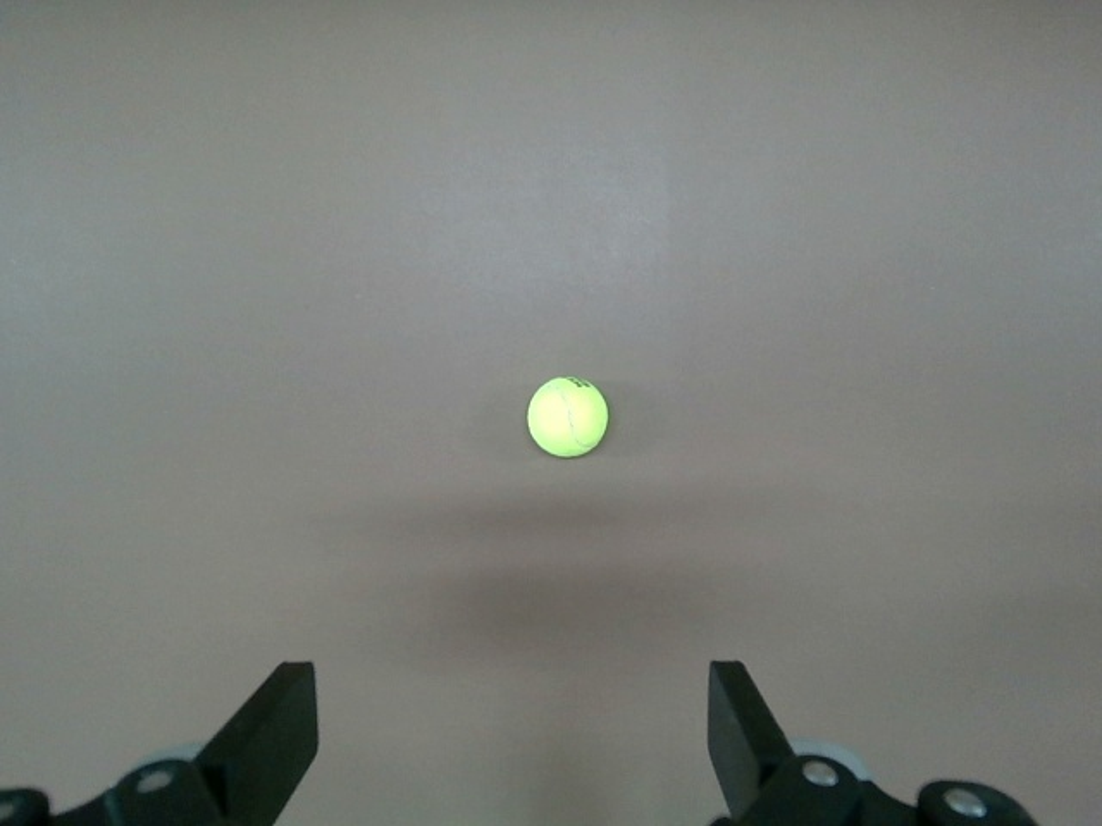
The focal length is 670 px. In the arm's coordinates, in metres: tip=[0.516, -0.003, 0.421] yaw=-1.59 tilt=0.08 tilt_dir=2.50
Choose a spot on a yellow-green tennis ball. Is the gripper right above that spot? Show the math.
Yellow-green tennis ball: at (569, 412)
Spot straight below the gripper: (564, 428)
Error right in the picture ≈ 0.004 m
Error up in the picture ≈ 0.013 m
Picture right, in the arm's axes = (cos(yaw), sin(yaw)) = (cos(-1.59), sin(-1.59)) = (-0.019, -1.000)
Picture up, in the arm's axes = (-sin(yaw), cos(yaw)) = (1.000, -0.019)
Move = error right * picture right + error up * picture up = 0.004 * (-0.019, -1.000) + 0.013 * (1.000, -0.019) = (0.013, -0.004) m
New position = tip + move = (0.516, -0.003) + (0.013, -0.004) = (0.529, -0.007) m
Distance to move = sqrt(0.013^2 + (-0.004)^2) = 0.014 m
Lined up (within 0.02 m)? 0.014 < 0.02, so yes
